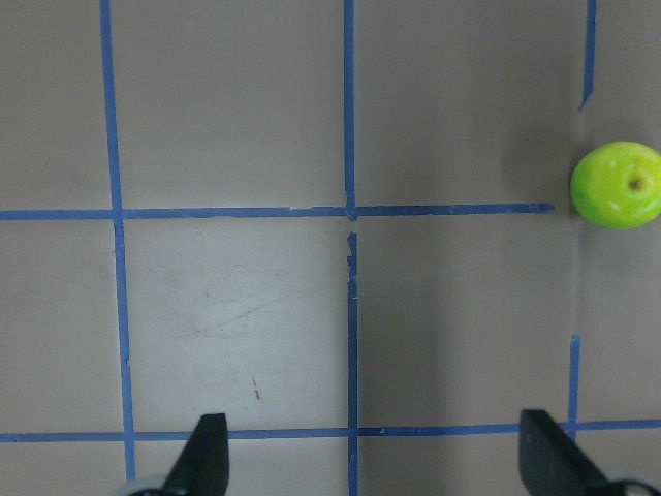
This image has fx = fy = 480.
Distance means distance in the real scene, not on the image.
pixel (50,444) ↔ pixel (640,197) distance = 64.7cm
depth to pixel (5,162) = 48.3cm
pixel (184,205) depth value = 49.2cm
